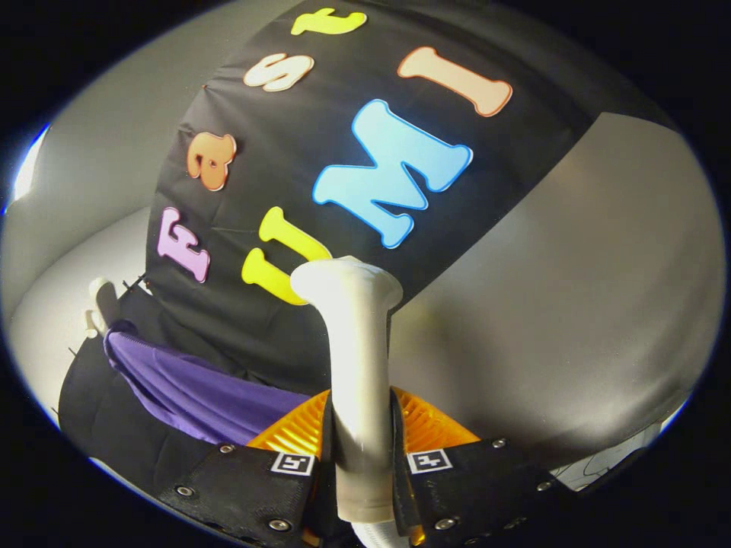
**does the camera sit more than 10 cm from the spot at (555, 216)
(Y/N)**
Y

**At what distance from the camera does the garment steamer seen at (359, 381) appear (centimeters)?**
Approximately 11.6 cm.

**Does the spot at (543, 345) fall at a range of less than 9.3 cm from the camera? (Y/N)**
N

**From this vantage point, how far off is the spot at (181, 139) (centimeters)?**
Looks like 61.3 cm.

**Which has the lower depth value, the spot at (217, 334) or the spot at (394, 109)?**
The spot at (394, 109) is in front.

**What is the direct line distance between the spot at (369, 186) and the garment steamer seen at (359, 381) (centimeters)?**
Looks like 57.4 cm.

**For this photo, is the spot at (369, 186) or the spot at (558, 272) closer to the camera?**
the spot at (558, 272)

